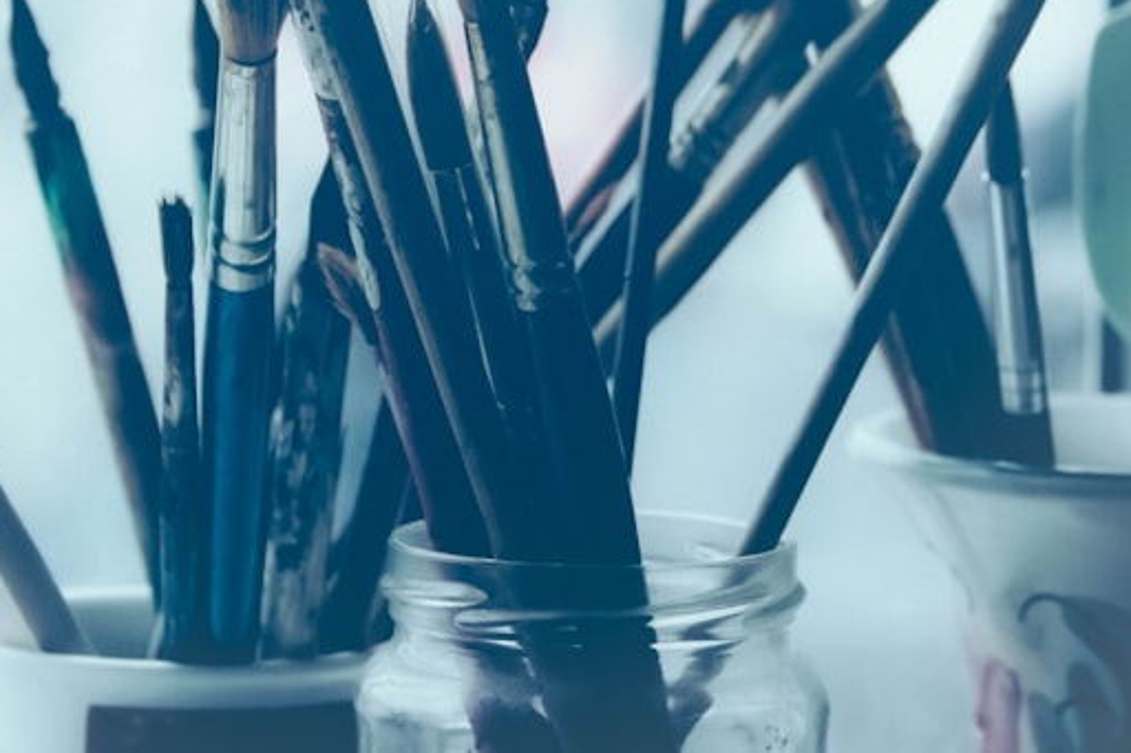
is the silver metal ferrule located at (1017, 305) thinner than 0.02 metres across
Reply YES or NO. YES
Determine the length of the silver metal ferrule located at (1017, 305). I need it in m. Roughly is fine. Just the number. 0.04
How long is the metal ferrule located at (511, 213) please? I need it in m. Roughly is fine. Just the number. 0.05
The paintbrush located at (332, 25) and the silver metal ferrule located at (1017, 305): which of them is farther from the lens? silver metal ferrule
